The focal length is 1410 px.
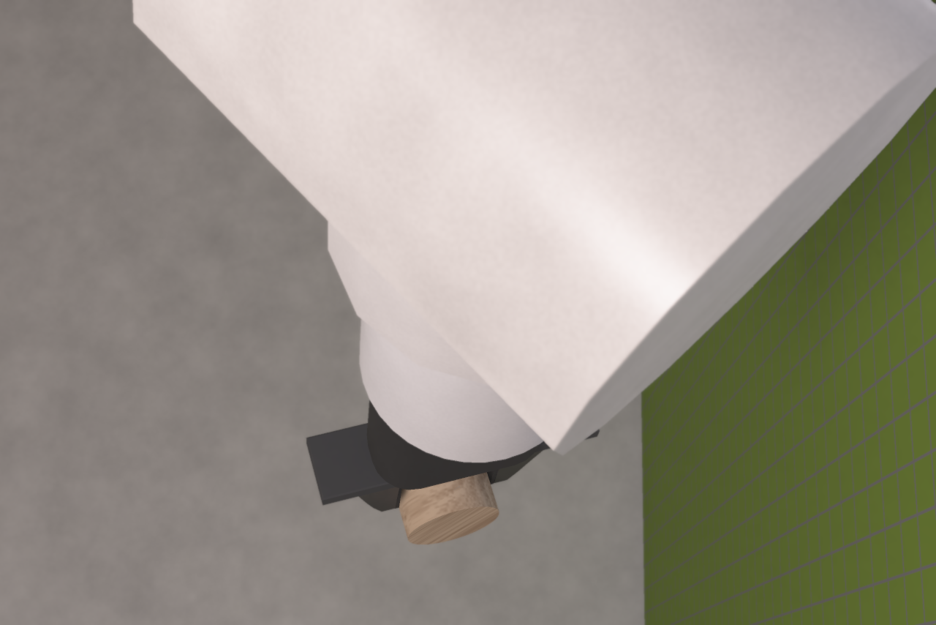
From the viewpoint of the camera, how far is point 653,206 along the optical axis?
217 mm

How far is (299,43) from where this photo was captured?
0.240 m

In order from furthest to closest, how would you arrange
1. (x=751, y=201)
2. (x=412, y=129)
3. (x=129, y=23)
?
(x=129, y=23)
(x=412, y=129)
(x=751, y=201)

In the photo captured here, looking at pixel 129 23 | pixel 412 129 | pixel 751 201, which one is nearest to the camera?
pixel 751 201

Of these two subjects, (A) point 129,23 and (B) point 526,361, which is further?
(A) point 129,23

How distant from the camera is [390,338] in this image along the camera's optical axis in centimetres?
32.0

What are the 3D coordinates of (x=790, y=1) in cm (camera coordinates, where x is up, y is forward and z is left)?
(4.9, 22.1, -5.1)

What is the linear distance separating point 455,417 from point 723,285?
0.119 metres

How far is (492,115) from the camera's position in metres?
0.224

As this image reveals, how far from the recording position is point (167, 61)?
5.652 feet

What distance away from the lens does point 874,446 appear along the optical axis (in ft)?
2.393

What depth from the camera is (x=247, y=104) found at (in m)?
0.259

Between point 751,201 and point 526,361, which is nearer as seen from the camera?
point 751,201

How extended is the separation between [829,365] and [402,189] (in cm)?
62.4

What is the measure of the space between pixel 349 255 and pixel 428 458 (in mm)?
128

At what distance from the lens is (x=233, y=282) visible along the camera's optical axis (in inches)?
64.76

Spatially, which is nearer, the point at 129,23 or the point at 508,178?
the point at 508,178

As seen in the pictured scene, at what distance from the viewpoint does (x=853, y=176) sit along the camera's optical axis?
0.966 feet

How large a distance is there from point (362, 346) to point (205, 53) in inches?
5.43

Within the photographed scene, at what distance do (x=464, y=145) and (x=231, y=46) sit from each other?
5.1 centimetres

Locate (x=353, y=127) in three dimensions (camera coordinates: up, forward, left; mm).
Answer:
(31, 240, 19)

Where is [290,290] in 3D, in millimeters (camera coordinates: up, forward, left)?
(26, 1643, 207)

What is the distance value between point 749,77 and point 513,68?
0.037m
